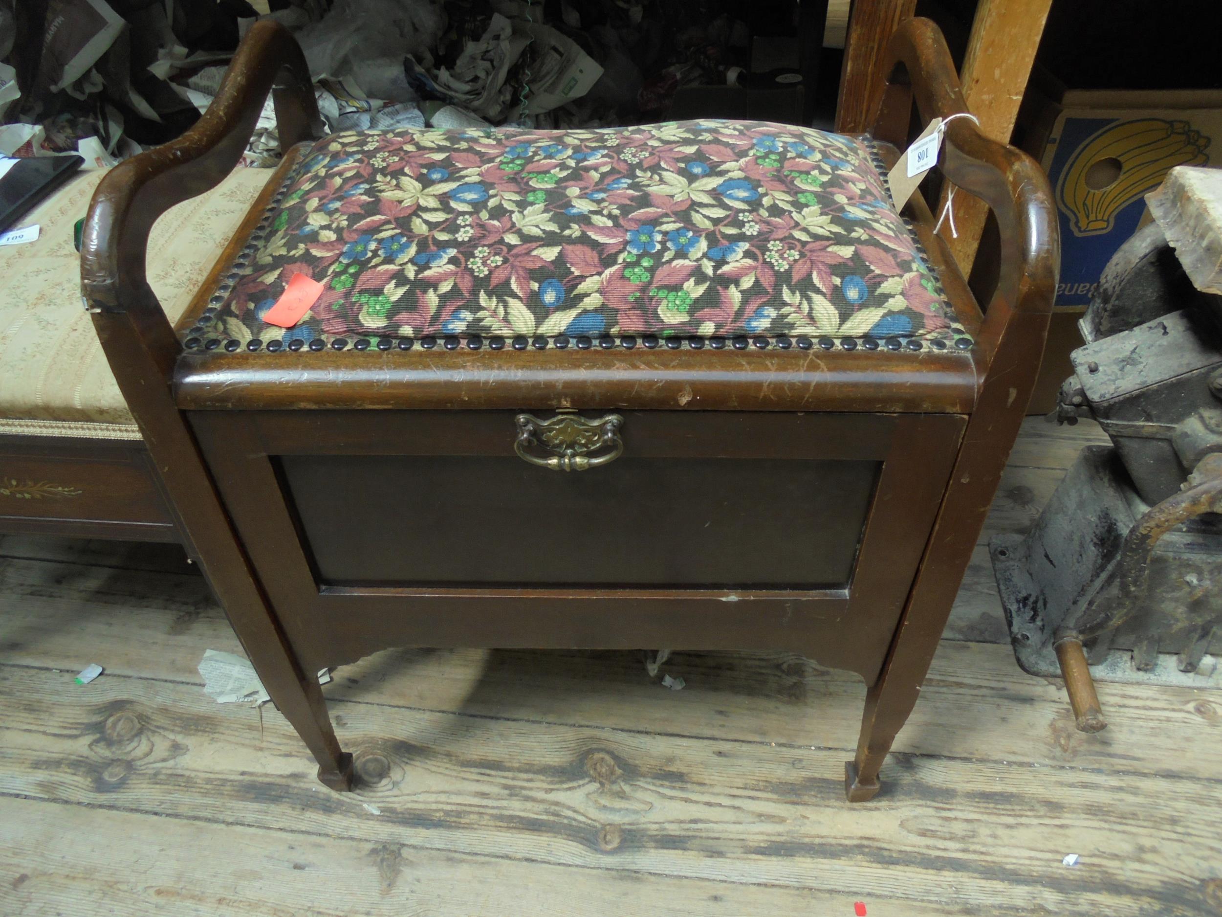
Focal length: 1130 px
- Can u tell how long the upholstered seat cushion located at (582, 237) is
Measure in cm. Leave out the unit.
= 41.9
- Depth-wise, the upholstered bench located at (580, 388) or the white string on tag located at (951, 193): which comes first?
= upholstered bench
